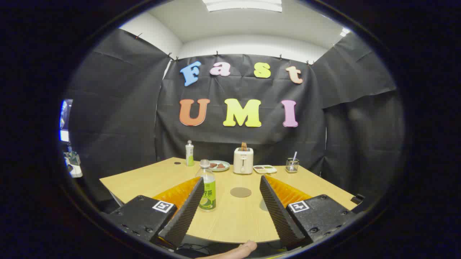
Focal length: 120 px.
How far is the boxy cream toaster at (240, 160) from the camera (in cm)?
70.8
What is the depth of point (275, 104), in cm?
101.1
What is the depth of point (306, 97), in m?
0.986
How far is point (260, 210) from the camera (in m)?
0.300
